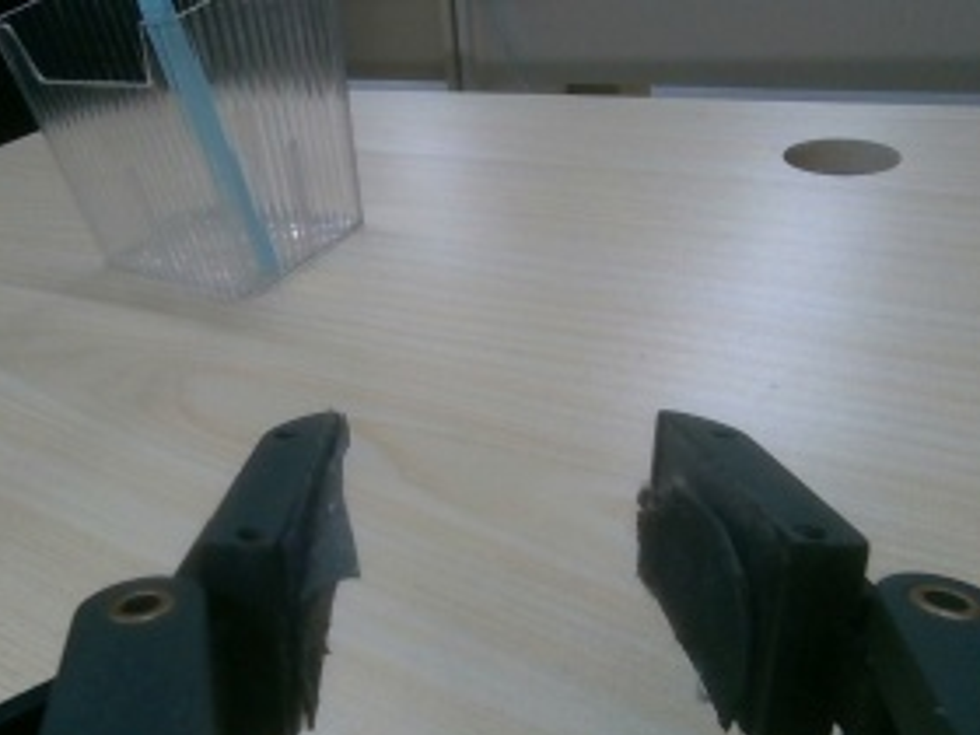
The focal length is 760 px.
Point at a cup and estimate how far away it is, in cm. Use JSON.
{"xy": [187, 99], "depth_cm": 25.7}
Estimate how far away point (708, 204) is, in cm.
32.4
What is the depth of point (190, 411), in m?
0.252
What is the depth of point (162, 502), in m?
0.219
